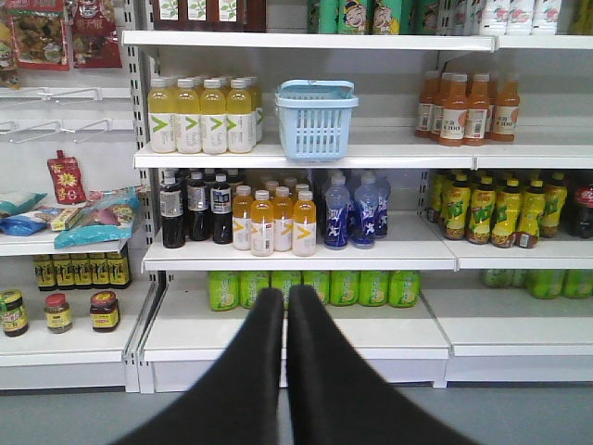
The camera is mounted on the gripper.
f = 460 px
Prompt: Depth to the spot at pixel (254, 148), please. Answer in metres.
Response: 1.258 m

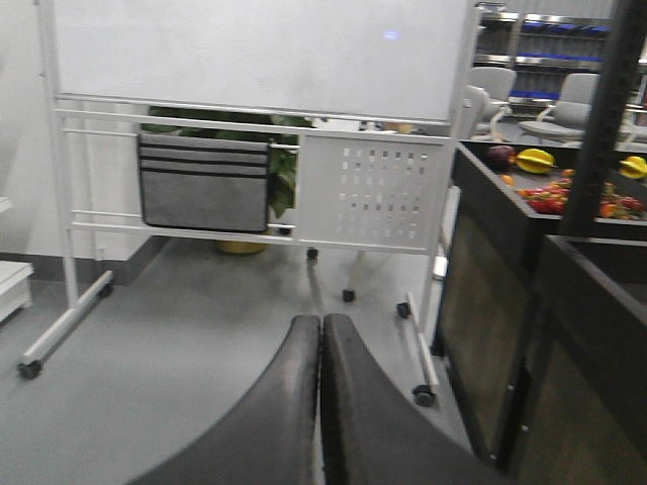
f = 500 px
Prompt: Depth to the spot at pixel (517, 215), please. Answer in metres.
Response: 1.003 m

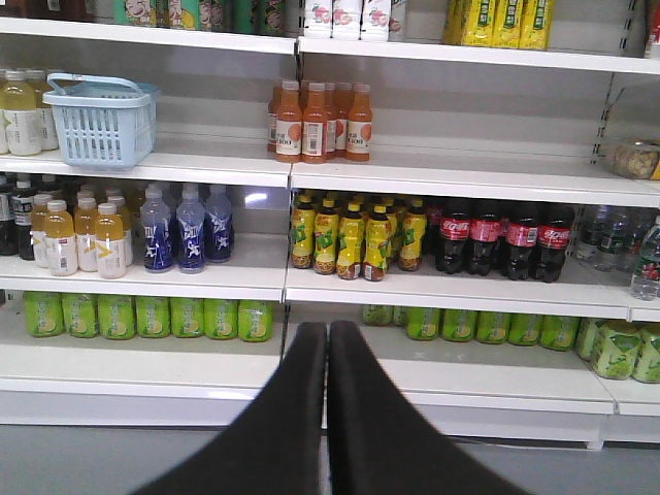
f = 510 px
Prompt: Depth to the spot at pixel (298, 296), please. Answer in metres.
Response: 1.300 m

